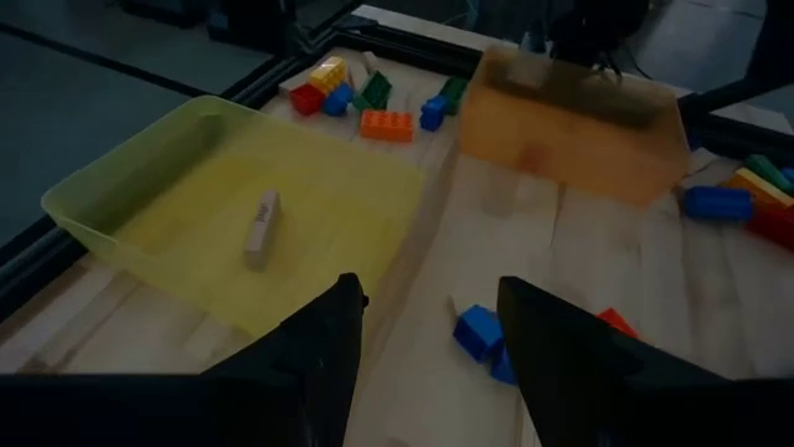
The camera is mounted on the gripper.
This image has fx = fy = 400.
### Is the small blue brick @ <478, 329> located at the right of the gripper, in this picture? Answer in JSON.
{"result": true}

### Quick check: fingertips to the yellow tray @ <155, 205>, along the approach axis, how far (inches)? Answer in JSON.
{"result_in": 11.0}

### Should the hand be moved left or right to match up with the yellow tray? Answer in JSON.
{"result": "left"}

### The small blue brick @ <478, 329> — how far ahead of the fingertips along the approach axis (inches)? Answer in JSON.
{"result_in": 6.4}

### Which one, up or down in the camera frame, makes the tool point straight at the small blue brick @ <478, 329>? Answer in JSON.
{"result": "down"}

